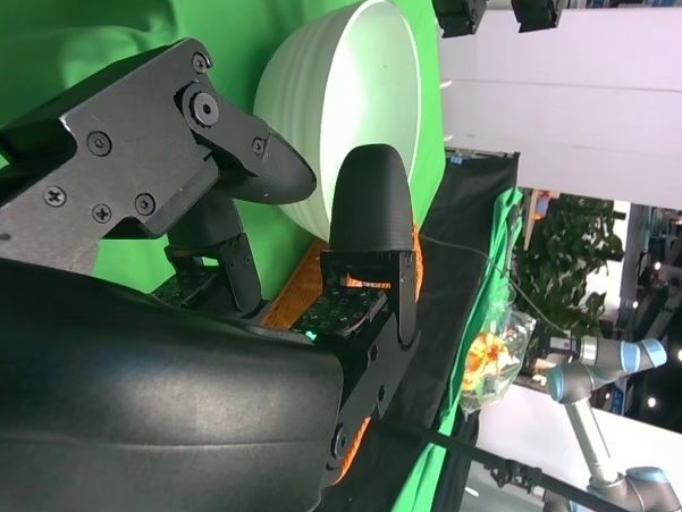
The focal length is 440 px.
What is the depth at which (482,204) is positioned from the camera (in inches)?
47.06

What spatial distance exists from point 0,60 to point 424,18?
59.2 cm

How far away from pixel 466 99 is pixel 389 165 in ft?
8.861

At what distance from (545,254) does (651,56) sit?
2.667m

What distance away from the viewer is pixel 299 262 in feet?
1.529

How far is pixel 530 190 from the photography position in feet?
10.148

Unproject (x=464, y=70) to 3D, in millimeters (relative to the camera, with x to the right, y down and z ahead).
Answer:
(700, -1047, 2476)

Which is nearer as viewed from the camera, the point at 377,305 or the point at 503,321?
the point at 377,305

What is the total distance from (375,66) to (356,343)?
32.2 centimetres

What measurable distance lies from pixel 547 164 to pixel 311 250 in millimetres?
2642

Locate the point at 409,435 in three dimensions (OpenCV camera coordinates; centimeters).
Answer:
(14.0, 36.9, 90.1)

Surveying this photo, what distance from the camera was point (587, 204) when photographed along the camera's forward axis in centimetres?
445.2

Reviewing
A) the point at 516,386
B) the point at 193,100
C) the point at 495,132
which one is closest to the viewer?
the point at 193,100

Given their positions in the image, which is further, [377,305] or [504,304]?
[504,304]

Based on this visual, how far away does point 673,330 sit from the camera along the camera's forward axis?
552.8 centimetres

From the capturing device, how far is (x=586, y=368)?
130.2 cm

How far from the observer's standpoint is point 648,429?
171.7cm

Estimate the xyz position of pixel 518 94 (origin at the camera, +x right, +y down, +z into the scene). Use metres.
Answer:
(0.989, -0.901, 2.437)

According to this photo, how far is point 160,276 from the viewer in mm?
302

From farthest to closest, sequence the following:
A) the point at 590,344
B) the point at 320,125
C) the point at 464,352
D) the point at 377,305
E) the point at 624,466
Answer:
1. the point at 624,466
2. the point at 590,344
3. the point at 464,352
4. the point at 320,125
5. the point at 377,305

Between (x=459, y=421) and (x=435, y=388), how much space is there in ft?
0.795

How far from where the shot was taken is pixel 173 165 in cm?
10.3
